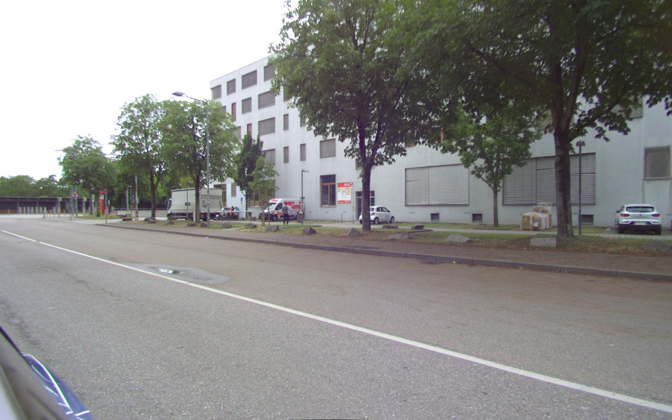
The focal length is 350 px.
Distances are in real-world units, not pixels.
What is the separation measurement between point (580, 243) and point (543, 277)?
4.70 meters

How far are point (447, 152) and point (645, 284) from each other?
20321 mm

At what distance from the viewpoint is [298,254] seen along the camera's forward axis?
11.6m

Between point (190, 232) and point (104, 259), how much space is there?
987 cm

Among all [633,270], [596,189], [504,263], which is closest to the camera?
[633,270]

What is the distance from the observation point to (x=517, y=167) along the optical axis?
26498mm

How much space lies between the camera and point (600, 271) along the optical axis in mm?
7526

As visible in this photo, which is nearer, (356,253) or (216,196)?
(356,253)

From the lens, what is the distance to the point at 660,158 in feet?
70.2

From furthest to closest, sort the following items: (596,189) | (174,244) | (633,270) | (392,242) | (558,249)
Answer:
(596,189)
(174,244)
(392,242)
(558,249)
(633,270)

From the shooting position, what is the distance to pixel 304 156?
40.9 meters

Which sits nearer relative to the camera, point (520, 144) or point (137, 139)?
point (520, 144)

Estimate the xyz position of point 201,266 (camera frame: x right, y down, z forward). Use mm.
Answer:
(-3411, 1492, 9222)

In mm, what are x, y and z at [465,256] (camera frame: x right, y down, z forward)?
(3774, 1285, 9809)

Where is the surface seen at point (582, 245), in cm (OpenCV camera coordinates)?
(746, 106, 1035)

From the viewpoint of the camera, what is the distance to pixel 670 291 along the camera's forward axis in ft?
19.6

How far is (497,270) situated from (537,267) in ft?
3.36

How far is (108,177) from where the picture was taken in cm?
4259

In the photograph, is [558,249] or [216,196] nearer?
[558,249]

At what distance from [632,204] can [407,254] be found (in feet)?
53.0

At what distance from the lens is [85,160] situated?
136 feet

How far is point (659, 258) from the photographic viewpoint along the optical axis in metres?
8.36

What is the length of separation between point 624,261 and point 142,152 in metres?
36.2
